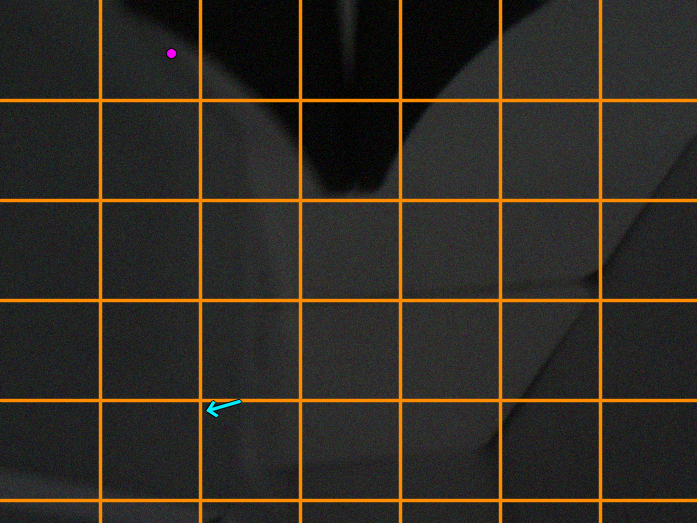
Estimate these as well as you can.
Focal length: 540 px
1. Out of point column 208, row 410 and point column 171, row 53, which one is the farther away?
point column 171, row 53
